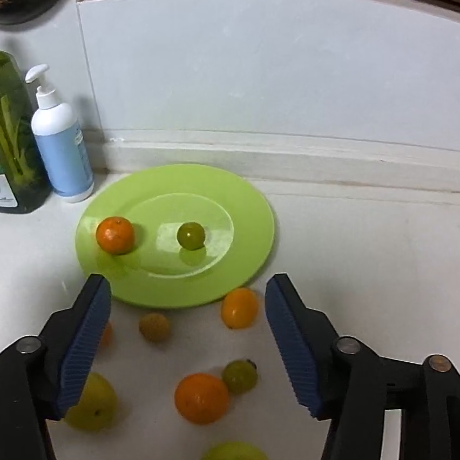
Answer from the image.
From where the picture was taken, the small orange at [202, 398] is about 20.1 cm away.
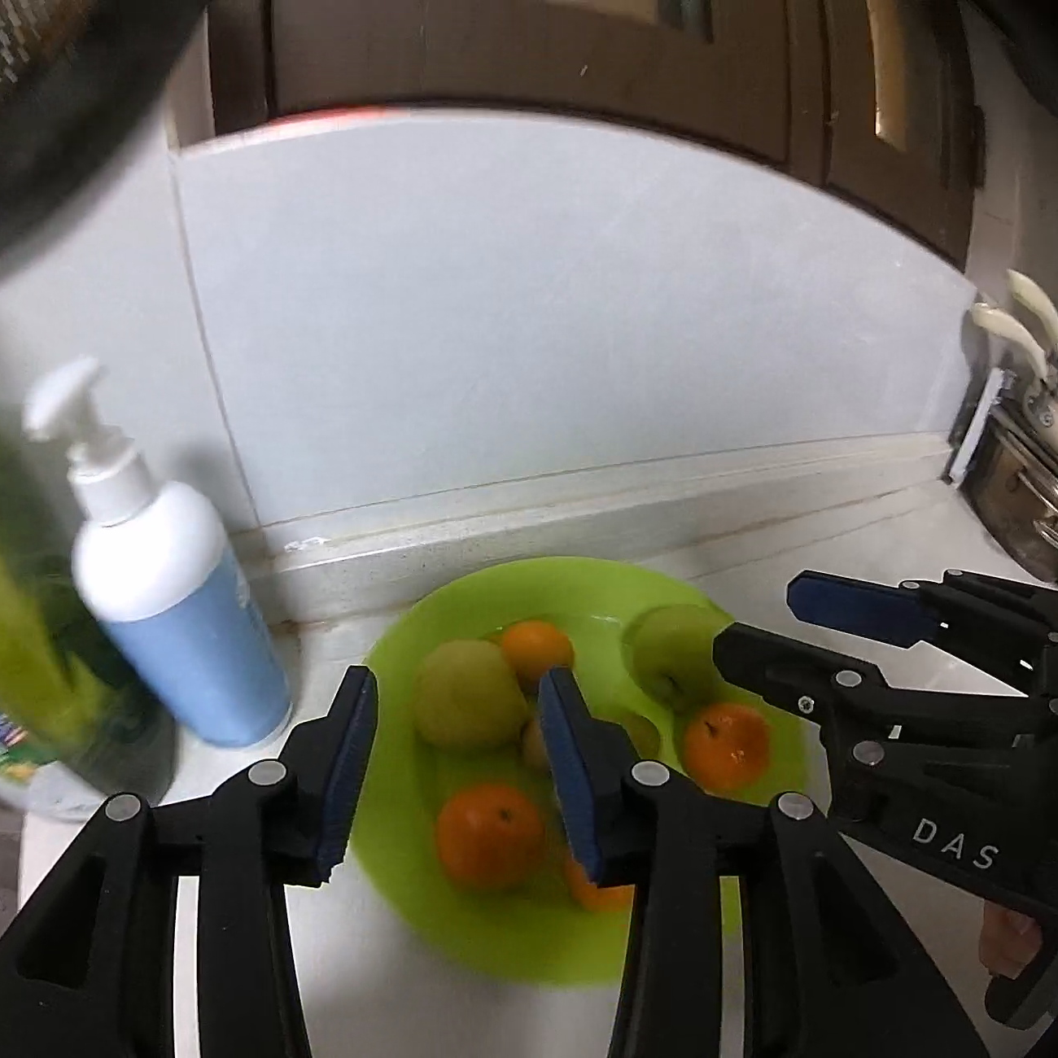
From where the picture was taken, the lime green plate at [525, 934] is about 14.5 cm away.
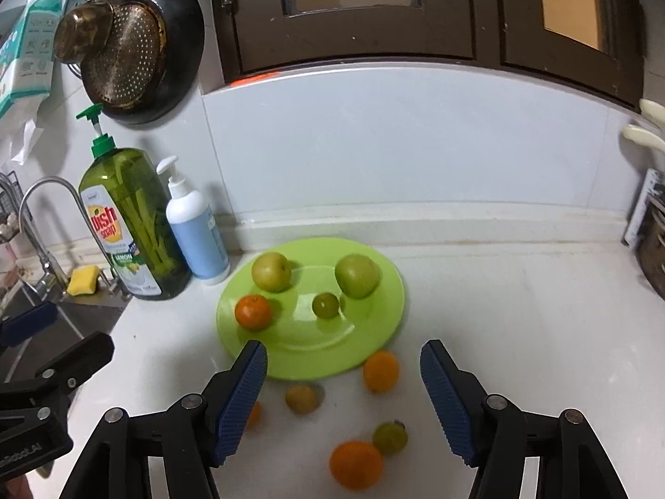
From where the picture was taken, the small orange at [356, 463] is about 16.9 cm away.
